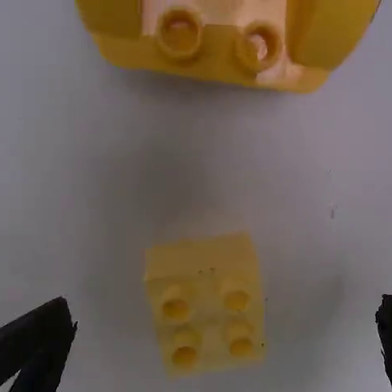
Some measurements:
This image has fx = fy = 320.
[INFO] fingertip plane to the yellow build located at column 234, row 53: 0.7 cm
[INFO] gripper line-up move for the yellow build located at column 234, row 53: 0.2 cm to the right, then 7.1 cm up
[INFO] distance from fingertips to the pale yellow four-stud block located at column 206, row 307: 1.0 cm
